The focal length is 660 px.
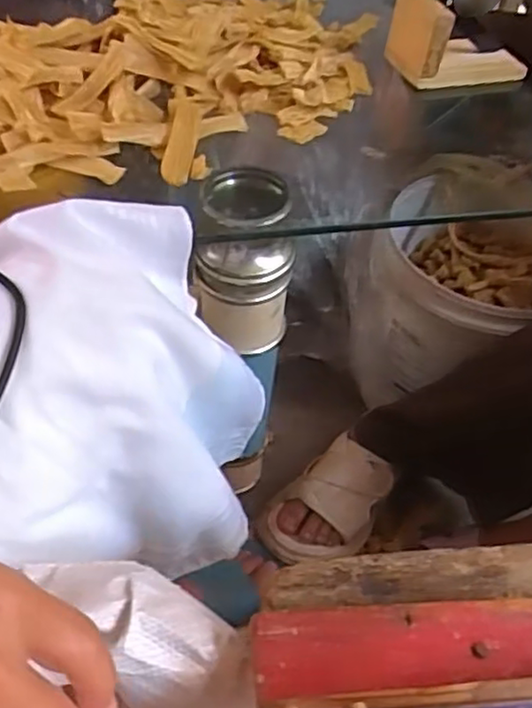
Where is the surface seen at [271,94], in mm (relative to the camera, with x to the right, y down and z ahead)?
(4, -219, 555)

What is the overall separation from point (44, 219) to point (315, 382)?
1.961ft

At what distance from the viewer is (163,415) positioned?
0.370 meters

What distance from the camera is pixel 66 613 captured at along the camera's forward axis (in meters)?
0.214

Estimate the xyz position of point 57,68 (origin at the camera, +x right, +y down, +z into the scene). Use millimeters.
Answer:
(-169, -230, 523)

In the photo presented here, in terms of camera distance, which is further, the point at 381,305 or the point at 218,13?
the point at 381,305

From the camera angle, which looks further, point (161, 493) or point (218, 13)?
point (218, 13)

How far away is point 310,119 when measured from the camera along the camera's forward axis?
1.775ft

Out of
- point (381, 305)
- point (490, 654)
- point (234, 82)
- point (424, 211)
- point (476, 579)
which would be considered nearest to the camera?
point (490, 654)

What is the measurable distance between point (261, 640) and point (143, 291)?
0.193 metres

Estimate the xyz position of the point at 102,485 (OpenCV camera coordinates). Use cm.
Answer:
(-9.4, 7.6, 37.5)

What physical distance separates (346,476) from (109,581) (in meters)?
0.486

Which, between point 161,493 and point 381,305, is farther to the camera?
point 381,305

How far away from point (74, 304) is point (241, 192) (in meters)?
0.211

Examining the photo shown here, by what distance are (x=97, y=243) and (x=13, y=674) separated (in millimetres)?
251

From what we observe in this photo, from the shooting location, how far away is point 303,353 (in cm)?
88.6

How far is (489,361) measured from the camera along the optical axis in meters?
0.668

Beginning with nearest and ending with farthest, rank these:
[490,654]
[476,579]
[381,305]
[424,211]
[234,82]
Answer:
[490,654], [476,579], [234,82], [381,305], [424,211]

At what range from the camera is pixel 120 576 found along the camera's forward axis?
307 millimetres

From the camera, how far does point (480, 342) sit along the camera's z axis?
0.723 m

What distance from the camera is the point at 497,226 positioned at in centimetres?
86.7

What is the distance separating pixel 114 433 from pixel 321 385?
595 millimetres

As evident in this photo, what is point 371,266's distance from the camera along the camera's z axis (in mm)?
787
